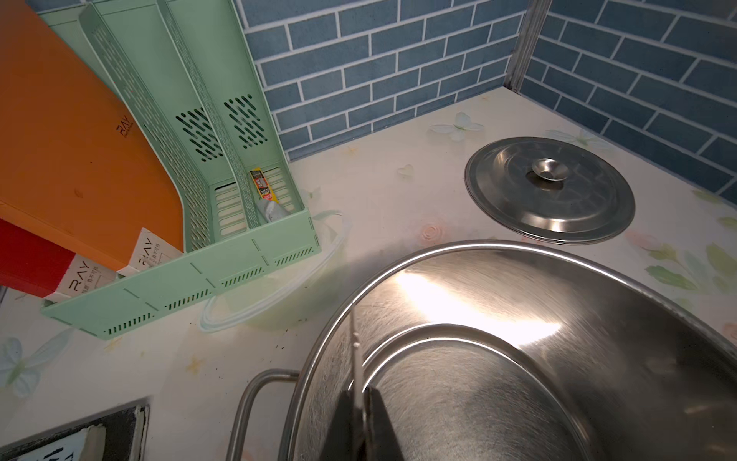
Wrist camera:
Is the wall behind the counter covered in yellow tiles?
No, they're blue.
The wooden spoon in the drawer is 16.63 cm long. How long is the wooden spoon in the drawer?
16.63 cm
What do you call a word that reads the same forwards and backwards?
A word that reads the same in both directions is called a palindrome.
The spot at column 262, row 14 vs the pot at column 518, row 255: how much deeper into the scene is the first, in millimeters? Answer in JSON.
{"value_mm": 201}
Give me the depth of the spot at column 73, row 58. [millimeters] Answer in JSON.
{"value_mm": 332}
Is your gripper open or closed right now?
My gripper looks closed or nearly closed, with its dark fingertips close together.
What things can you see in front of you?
I can see a large metal pot, a round metal lid, a green plastic organizer holding orange and red boxes, a clear loop of tubing or cord, and a blue tiled wall.
